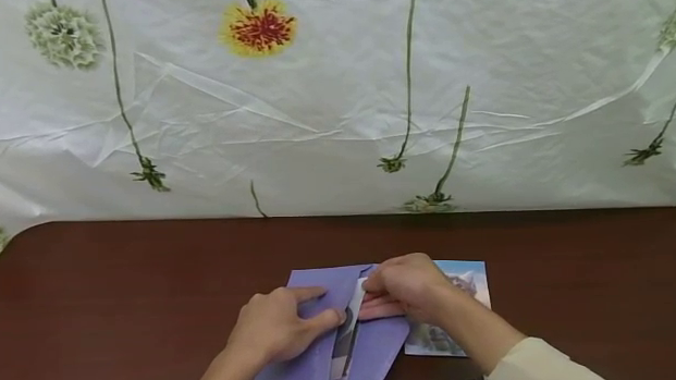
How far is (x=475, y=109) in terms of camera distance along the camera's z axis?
0.569 meters

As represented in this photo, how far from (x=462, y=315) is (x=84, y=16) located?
0.479m

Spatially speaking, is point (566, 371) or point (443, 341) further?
point (443, 341)

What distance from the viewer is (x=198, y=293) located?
732 mm

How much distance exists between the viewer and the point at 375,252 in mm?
777

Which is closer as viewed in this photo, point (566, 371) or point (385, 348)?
point (566, 371)

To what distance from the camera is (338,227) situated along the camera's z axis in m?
0.800

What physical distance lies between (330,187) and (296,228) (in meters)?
0.138

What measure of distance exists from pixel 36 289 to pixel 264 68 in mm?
443

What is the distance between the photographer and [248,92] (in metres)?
0.575

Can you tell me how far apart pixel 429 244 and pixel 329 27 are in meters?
0.399

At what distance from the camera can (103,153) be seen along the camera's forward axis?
66.2 centimetres

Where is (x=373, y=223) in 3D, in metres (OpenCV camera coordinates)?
(0.055, 0.056, 0.805)

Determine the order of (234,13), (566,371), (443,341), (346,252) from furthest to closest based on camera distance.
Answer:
(346,252)
(443,341)
(234,13)
(566,371)

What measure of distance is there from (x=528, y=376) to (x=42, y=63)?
58.1 centimetres

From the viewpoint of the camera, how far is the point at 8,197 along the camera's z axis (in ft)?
2.372

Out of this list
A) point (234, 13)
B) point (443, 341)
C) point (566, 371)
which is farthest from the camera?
point (443, 341)

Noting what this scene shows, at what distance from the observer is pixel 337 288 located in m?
0.636

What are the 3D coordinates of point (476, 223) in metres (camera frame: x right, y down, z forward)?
(0.212, 0.057, 0.791)

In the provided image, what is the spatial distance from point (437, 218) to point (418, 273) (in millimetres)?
292

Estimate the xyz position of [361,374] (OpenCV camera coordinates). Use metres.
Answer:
(0.024, 0.198, 0.512)

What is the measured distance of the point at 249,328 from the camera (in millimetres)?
493
